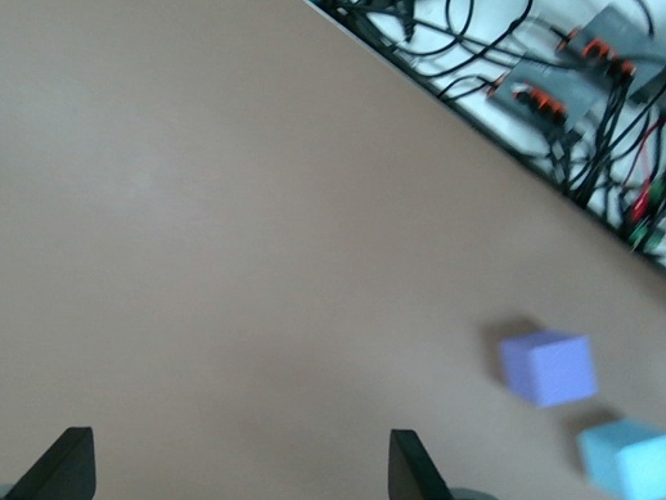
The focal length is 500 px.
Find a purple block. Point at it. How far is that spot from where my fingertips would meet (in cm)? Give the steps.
Where the fingertips would meet: at (241, 457), depth: about 16.4 cm
Purple block: at (547, 363), depth: about 49.8 cm
Ahead = object depth - fingertip depth = 49.8 - 16.4 = 33.4 cm
Right of the fingertips: about 28.6 cm
Down from the fingertips: about 3.2 cm
Distance = sqrt(ahead^2 + right^2 + down^2) = sqrt(33.4^2 + 28.6^2 + 3.2^2) = 44.1 cm
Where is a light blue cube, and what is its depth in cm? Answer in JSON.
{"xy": [630, 456], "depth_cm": 50.6}
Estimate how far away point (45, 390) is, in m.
0.522
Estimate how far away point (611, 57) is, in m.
0.532
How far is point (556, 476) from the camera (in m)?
0.561
